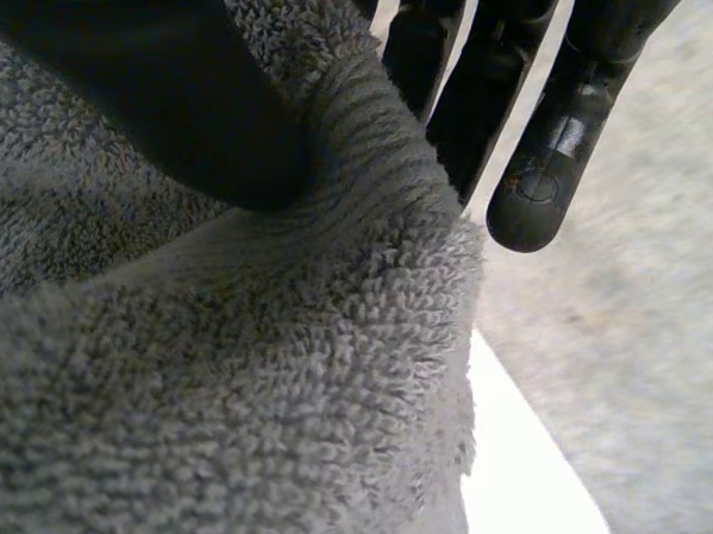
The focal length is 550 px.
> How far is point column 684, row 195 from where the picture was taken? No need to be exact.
~54cm
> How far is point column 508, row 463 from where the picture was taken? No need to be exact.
~60cm
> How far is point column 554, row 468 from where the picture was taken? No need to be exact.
~64cm
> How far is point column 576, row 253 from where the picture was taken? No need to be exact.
~60cm
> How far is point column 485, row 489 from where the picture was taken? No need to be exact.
~56cm
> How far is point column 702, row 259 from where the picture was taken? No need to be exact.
~54cm
